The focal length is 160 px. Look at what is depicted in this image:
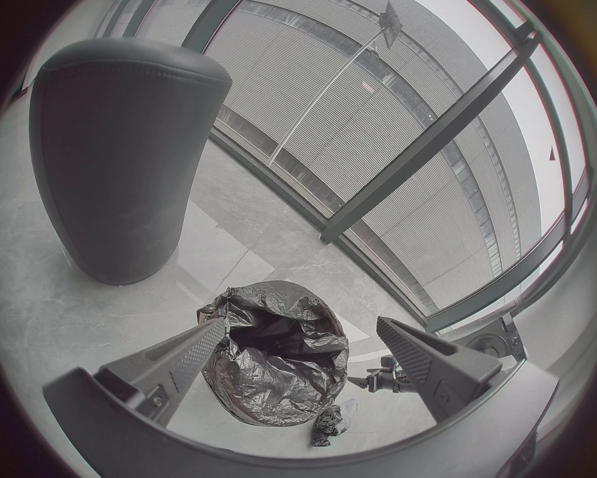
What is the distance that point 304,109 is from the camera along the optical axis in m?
0.713

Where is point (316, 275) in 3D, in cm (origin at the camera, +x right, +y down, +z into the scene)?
(8.2, 16.7, 72.8)

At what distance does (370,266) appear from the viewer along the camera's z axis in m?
1.050

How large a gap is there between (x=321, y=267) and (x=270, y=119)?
87.1 centimetres

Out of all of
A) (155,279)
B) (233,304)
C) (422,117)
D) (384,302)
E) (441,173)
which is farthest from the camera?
(384,302)

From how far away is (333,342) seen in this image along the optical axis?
0.254 meters

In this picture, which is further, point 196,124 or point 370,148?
point 370,148

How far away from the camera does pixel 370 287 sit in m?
0.987

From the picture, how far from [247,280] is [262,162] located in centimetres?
76.7

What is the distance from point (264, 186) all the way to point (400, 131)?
0.808 metres

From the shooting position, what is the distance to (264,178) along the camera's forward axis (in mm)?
920

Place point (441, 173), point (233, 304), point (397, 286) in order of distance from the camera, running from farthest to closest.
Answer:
point (397, 286) → point (441, 173) → point (233, 304)

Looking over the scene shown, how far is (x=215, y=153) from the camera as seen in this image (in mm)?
796

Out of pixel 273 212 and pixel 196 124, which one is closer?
pixel 196 124

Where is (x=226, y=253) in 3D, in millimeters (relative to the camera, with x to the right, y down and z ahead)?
(-241, 47, 510)

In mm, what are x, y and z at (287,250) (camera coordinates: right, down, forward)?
(-50, 46, 709)

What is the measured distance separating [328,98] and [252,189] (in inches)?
24.61

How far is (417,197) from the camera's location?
767mm

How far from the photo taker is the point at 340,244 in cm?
101.6

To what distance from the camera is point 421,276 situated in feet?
3.443

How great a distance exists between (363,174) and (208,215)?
2.619 ft

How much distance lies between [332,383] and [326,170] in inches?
36.60

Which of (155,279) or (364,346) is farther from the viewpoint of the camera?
(364,346)
